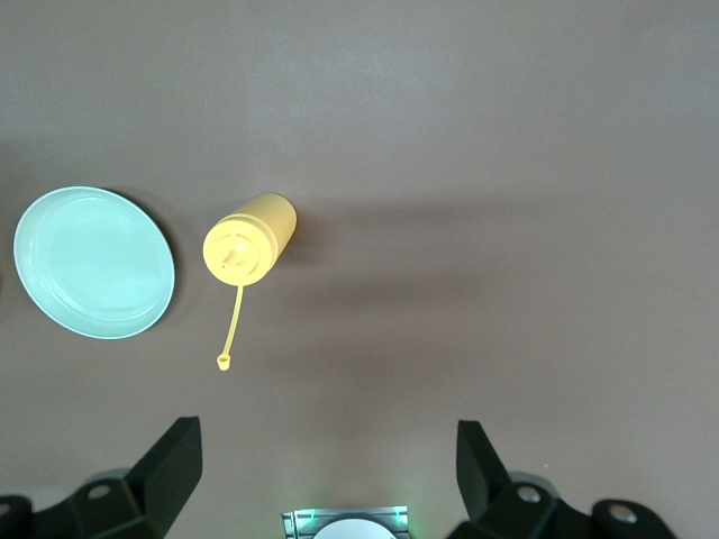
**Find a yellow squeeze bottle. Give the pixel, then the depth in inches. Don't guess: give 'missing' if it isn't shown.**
(248,239), 15.0 in

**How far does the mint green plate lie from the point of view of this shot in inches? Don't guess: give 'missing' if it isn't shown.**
22.0 in

